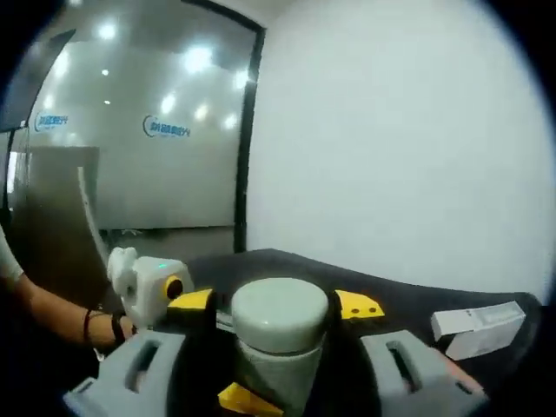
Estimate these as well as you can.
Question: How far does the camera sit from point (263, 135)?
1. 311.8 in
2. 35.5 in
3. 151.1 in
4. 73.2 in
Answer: 2.

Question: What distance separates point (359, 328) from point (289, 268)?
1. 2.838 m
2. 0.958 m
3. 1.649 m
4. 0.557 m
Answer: 4.

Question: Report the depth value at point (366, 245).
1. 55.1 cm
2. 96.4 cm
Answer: 1.

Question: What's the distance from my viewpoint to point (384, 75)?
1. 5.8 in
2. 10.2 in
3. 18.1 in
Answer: 3.

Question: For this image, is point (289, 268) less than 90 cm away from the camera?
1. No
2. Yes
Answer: 2.

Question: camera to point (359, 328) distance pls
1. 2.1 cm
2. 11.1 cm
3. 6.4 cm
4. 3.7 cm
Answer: 3.

